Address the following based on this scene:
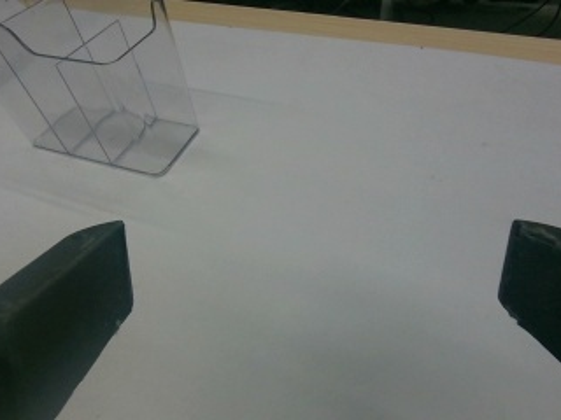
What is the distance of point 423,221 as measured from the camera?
0.224 m

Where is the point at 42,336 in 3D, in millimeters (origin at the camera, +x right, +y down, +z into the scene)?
(-38, 20, 60)

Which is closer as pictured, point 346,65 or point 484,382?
point 484,382

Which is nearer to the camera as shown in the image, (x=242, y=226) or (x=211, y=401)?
(x=211, y=401)

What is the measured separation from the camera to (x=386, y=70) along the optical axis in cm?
32.9

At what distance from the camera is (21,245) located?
0.235 m

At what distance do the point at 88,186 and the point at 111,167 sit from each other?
0.071 ft

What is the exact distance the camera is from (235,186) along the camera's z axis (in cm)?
25.4

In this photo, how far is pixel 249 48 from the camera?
376mm

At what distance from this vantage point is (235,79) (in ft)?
1.114

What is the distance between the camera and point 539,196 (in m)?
0.229

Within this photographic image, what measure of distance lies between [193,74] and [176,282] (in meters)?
0.220

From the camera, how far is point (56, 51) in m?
0.265

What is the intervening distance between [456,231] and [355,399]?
4.38 inches

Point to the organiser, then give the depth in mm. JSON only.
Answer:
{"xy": [78, 86], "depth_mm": 217}

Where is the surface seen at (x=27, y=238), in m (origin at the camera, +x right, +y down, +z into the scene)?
(-0.160, 0.018, 0.238)

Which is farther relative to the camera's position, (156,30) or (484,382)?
(156,30)

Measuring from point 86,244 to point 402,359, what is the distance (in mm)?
152
